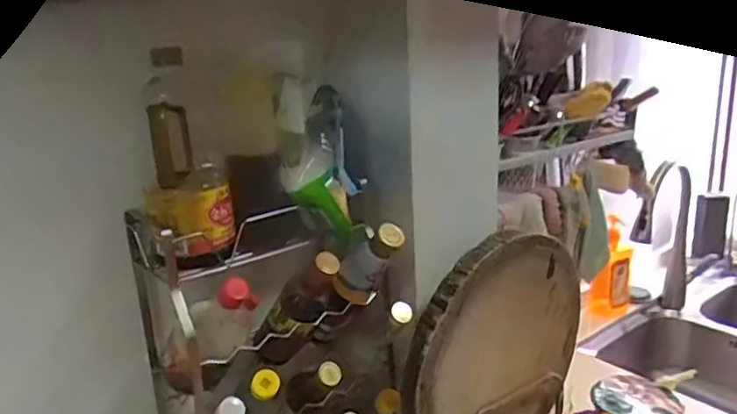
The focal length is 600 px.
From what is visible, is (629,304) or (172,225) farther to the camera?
(629,304)

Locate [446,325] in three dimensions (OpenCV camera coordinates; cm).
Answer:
(10.4, 15.9, 80.2)

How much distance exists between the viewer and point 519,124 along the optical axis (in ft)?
3.952

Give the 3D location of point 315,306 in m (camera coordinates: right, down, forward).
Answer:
(-0.074, 0.140, 0.843)

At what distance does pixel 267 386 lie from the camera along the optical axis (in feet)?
2.311

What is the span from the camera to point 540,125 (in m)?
1.271

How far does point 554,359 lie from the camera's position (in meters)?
1.072

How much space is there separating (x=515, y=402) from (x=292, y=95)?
1.899 ft

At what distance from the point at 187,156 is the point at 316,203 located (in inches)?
7.08

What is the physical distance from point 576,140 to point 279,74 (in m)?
0.879

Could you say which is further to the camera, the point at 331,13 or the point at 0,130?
the point at 0,130

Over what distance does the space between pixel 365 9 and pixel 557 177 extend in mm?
736

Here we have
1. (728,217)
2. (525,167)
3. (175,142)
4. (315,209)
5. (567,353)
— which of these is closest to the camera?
(175,142)

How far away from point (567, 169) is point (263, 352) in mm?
853

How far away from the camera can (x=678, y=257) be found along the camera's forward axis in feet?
5.491

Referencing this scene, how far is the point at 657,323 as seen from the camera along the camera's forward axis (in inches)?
63.23

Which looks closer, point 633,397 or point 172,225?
point 172,225

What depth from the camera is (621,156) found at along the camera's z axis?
4.669 ft

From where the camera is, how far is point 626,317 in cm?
160.2

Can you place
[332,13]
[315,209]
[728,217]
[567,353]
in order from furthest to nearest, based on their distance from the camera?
[728,217], [567,353], [332,13], [315,209]

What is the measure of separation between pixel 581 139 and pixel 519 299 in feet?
1.992

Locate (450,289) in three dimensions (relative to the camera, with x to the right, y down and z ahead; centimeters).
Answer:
(11.1, 11.1, 81.1)

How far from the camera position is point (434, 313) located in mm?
800
